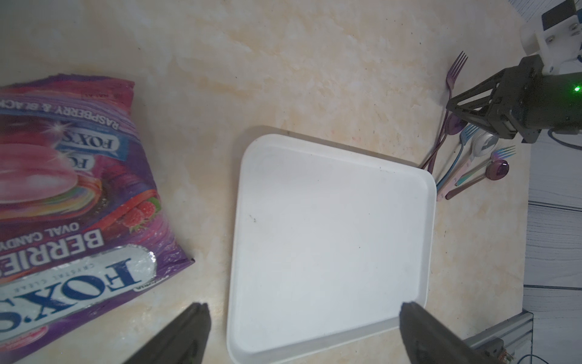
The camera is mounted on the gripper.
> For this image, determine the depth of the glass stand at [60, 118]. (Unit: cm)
No glass stand in this image.
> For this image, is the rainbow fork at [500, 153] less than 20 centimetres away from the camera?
No.
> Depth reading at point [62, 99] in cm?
13.5 centimetres.
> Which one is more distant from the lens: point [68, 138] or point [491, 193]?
Point [491, 193].
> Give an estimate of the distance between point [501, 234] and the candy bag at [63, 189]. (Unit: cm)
72.2 centimetres.
